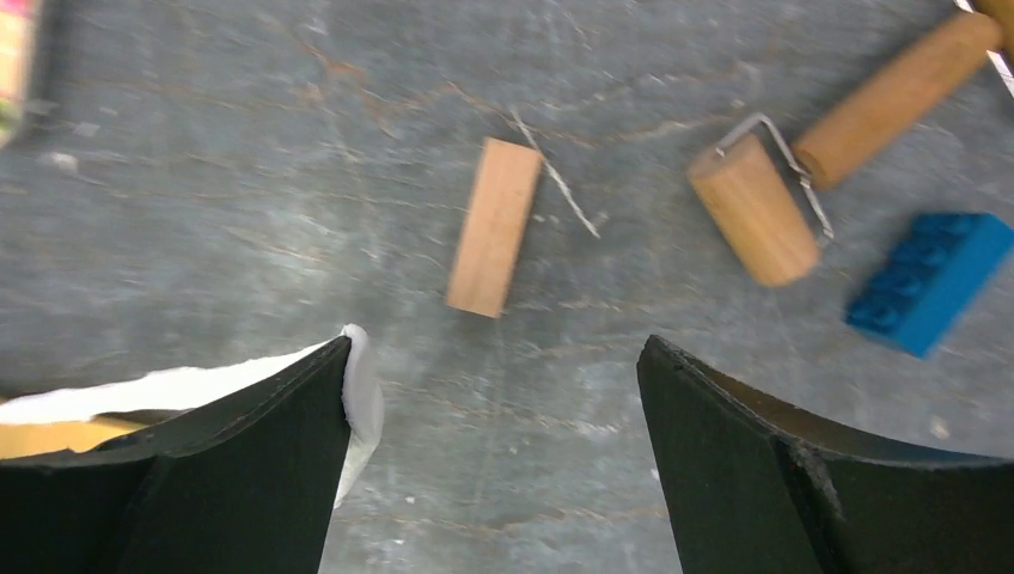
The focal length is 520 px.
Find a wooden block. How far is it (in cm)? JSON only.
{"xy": [512, 162], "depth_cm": 22.0}
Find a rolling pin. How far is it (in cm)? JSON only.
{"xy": [923, 74], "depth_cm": 20.8}
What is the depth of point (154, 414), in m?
0.248
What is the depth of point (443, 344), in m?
0.245
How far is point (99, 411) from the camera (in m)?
0.247
